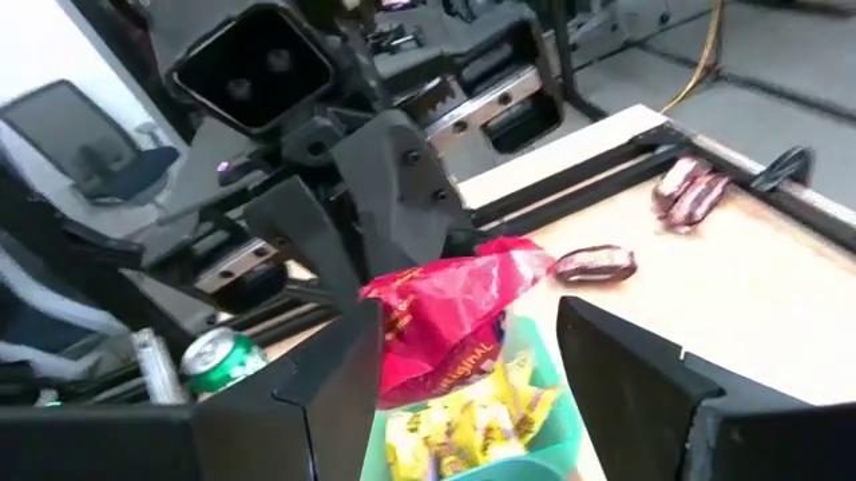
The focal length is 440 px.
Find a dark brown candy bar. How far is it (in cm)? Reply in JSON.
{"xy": [602, 262], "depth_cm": 47.4}
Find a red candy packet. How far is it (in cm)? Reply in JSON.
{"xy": [444, 298], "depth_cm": 9.8}
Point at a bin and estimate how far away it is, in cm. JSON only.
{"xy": [554, 446], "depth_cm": 33.3}
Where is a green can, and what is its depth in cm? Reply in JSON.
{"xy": [224, 358], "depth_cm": 42.2}
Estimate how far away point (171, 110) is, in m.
3.192
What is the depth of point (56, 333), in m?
1.398
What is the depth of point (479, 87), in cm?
17.4
